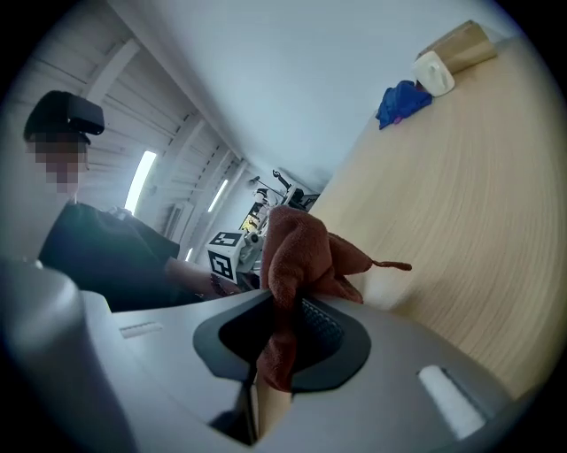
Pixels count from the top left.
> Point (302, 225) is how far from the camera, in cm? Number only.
9.1
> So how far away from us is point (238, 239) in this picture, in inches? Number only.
9.3
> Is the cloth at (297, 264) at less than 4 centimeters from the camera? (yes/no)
no
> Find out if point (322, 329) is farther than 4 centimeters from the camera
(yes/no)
yes
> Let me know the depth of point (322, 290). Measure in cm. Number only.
9.5
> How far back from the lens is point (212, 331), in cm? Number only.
4.6
